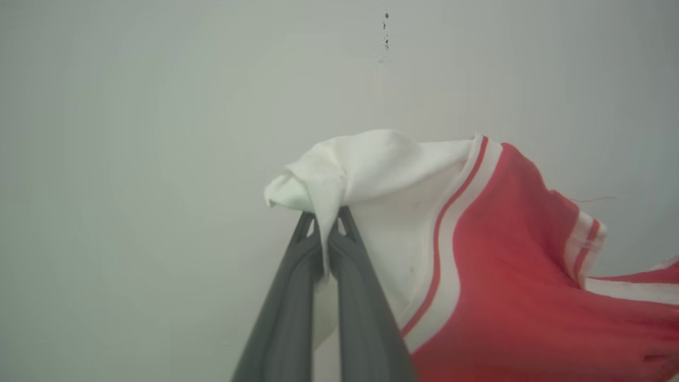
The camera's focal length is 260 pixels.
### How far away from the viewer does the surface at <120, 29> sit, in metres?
The camera is 0.304 m from the surface at <120, 29>.

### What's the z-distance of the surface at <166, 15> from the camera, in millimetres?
The surface at <166, 15> sits about 314 mm away.

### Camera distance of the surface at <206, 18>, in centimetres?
About 33.8 cm from the camera.

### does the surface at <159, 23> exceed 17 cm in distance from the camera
Yes

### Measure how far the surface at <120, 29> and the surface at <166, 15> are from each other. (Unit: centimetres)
Looks like 5.9 cm.

